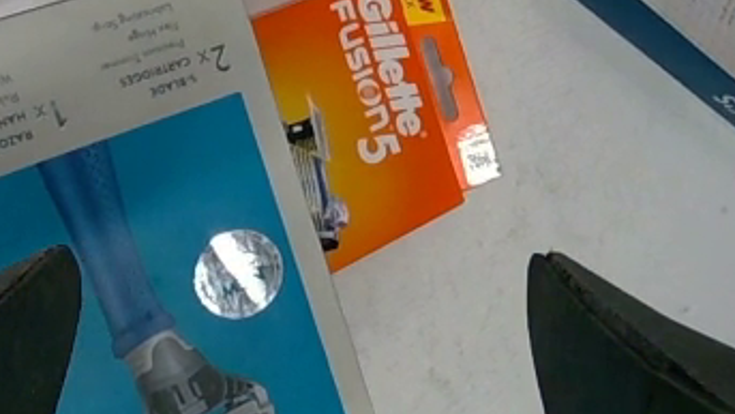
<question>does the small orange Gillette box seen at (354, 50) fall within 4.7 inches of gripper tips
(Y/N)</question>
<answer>N</answer>
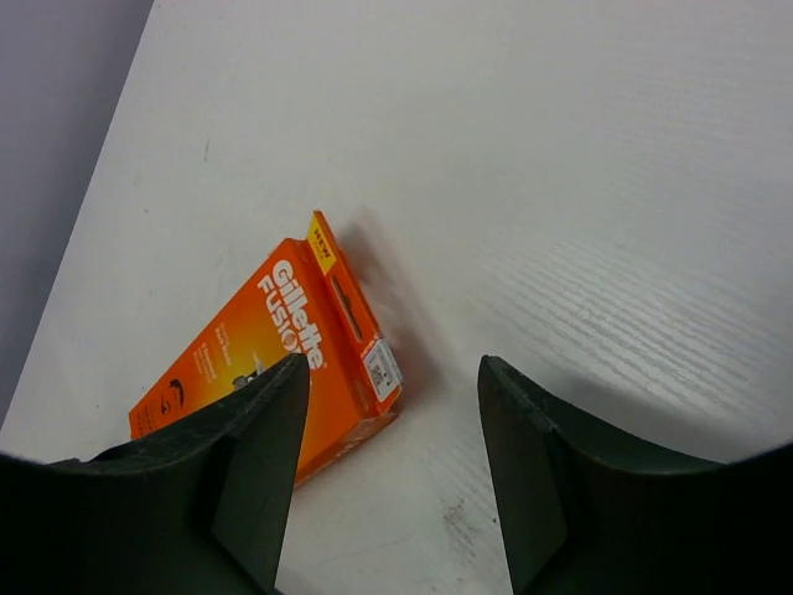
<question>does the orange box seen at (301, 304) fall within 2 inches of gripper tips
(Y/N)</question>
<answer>N</answer>
